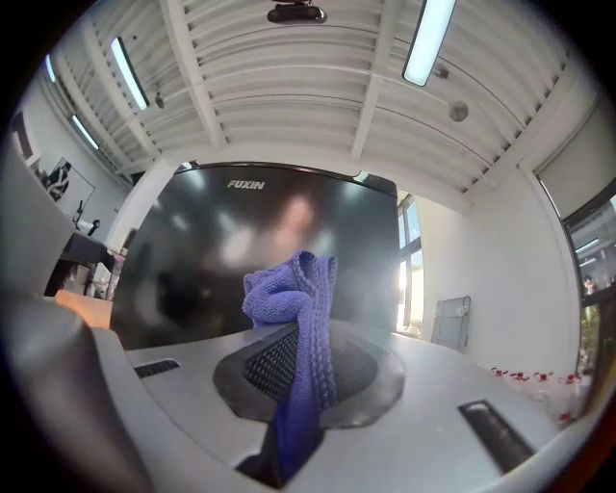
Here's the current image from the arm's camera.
Question: I want to know how far the point seen at column 241, row 249 is from the camera. I need it in cm.
Answer: The distance from the camera to the point seen at column 241, row 249 is 14 cm.

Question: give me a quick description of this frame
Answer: A fisheye view of a bright room with a white ribbed ceiling, where a purple cloth hangs at the gripper in front of a big dark glossy panel marked FUXIN.

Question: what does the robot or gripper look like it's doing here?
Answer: It seems to be holding up a purple cloth, probably to move or fold it.

Question: What's the camera's distance to the cloth seen at column 313, row 332 in cm?
Answer: The cloth seen at column 313, row 332 sits 9 cm from the camera.

Question: At what distance from the camera does the spot at column 368, row 250 appear in cm?
Answer: In this image, the depth of the spot at column 368, row 250 is roughly 15 cm.

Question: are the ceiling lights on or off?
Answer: They look switched on.

